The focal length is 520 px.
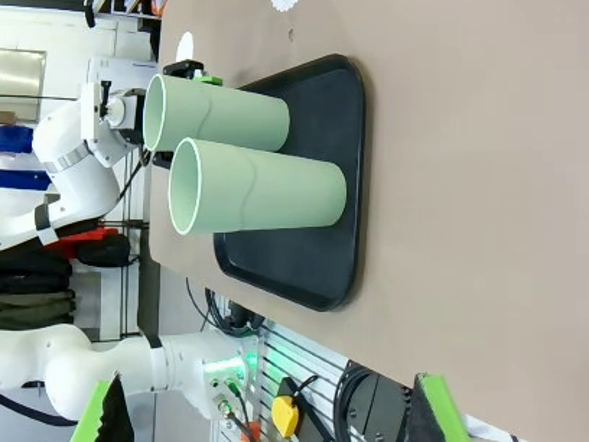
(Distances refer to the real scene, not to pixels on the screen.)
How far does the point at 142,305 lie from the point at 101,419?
4.428 metres

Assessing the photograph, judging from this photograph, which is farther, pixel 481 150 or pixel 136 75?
pixel 136 75

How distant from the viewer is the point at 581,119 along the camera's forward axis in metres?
0.301

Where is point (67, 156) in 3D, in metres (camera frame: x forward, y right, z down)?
(0.707, -0.329, -0.097)

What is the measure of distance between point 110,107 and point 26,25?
394.8cm

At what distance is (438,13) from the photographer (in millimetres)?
410

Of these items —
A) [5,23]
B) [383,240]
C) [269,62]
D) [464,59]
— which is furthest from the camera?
[5,23]

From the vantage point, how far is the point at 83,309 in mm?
4105

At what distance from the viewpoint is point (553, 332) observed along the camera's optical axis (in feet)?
1.030

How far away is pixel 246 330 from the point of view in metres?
0.970

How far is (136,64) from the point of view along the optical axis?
3960 mm

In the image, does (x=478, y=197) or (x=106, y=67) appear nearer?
(x=478, y=197)

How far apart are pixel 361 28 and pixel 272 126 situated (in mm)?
166

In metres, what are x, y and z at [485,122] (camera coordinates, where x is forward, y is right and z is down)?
(0.371, 0.144, -0.075)

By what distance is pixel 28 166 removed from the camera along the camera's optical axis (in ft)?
12.167

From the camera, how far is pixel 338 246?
1.728 ft

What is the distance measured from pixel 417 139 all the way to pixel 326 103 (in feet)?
0.471

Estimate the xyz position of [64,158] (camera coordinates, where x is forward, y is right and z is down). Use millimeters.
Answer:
(705, -333, -94)

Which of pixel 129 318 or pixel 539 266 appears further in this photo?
pixel 129 318

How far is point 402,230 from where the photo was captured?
450 mm

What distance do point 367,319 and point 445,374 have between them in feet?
0.354

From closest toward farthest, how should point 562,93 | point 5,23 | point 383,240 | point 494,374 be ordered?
point 562,93, point 494,374, point 383,240, point 5,23

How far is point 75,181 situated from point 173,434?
3435 millimetres
